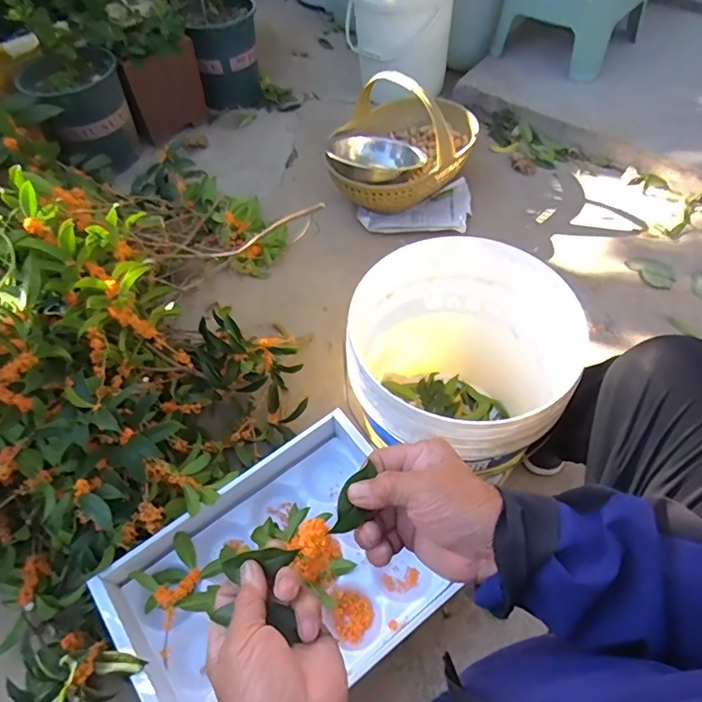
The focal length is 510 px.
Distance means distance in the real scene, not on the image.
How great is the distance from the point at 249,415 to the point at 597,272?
2.967 ft

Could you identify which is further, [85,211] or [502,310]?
[85,211]

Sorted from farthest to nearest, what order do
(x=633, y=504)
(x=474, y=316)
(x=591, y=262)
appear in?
(x=591, y=262)
(x=474, y=316)
(x=633, y=504)

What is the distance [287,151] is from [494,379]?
3.521ft

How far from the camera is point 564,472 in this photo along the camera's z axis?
0.947m

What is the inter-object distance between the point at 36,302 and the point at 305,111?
127.4 centimetres

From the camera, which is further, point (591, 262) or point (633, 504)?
point (591, 262)

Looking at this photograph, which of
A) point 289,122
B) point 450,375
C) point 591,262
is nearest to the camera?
point 450,375

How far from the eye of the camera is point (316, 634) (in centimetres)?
33.6

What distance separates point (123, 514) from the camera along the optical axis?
0.800 m

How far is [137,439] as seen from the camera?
71.7cm

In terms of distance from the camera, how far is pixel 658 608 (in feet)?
0.993

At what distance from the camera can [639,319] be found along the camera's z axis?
1.166m

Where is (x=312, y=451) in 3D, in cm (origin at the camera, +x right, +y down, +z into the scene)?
(-6.8, 17.5, 89.6)

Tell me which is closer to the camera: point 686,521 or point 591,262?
point 686,521

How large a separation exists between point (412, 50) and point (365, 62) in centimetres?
18.9

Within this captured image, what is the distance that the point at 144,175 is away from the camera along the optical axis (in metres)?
1.493

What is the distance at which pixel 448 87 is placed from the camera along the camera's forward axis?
1865 mm

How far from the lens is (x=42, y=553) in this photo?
2.843 ft

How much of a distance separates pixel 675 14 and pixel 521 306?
1982 mm

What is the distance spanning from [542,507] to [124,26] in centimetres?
178.7

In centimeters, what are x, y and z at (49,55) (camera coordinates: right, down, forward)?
(-82.7, -81.0, 141.3)

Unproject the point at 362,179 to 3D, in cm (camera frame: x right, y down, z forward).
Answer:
(2.9, -42.5, 127.2)
